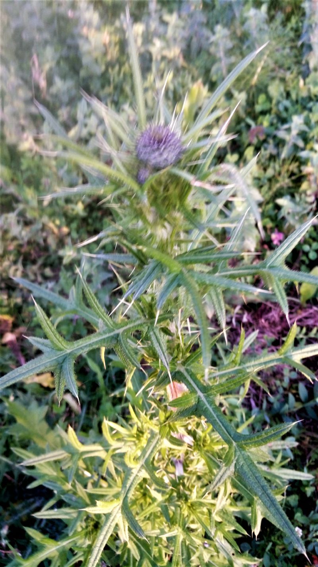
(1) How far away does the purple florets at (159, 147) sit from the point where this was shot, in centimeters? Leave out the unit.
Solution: 26.2
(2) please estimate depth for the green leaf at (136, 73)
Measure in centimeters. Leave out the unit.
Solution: 26.7
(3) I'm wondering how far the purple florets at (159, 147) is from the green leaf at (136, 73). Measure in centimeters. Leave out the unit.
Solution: 4.2
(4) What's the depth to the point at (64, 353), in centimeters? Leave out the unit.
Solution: 31.7
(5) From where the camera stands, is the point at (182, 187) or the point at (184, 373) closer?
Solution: point at (182, 187)
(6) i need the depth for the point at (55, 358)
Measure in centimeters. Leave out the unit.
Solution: 31.2
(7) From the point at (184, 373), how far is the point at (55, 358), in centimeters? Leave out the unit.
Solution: 8.5
